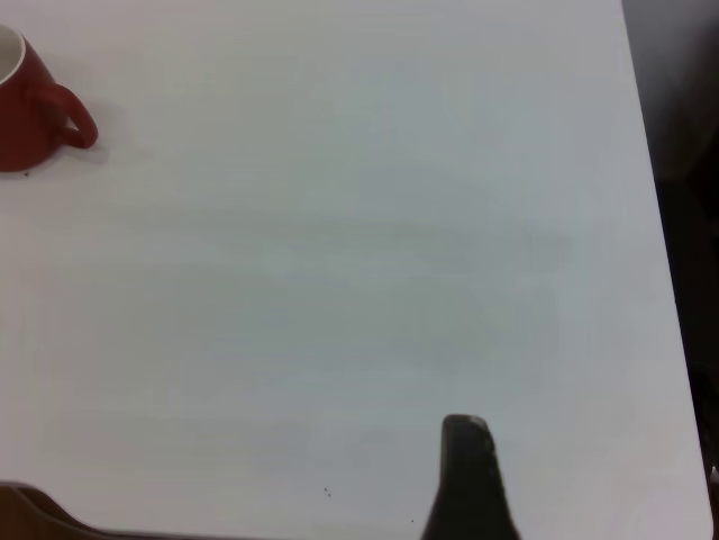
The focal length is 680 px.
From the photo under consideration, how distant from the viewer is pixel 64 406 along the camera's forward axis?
18.89 inches

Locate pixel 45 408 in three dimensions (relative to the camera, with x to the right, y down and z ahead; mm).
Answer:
(-214, 92, 479)

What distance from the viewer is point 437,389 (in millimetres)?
492

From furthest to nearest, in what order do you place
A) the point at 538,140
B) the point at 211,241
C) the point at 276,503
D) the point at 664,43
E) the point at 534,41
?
the point at 664,43 > the point at 534,41 > the point at 538,140 > the point at 211,241 > the point at 276,503

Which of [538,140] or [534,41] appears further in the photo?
[534,41]

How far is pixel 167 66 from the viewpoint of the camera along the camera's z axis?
63.4cm

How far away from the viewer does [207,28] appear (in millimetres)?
659

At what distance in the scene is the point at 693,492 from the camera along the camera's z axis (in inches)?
18.19

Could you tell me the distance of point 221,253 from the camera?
1.777 feet

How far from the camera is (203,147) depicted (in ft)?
1.938

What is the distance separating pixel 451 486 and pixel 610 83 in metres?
0.618

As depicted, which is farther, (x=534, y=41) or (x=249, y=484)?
(x=534, y=41)

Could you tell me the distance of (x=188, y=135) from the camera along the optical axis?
23.50 inches

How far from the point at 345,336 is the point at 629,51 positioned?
0.403 m

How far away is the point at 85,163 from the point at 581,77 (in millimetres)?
450

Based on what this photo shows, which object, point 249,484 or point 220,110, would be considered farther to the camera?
point 220,110

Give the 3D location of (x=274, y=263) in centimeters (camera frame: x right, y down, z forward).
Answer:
(-6.2, -0.9, 53.8)

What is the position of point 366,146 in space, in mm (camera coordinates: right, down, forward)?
(12, -112, 596)

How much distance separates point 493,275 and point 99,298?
303 mm

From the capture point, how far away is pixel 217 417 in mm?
478

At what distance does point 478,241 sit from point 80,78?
15.20 inches

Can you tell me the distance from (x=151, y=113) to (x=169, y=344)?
225 mm

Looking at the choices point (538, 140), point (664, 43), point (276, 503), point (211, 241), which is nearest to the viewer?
point (276, 503)
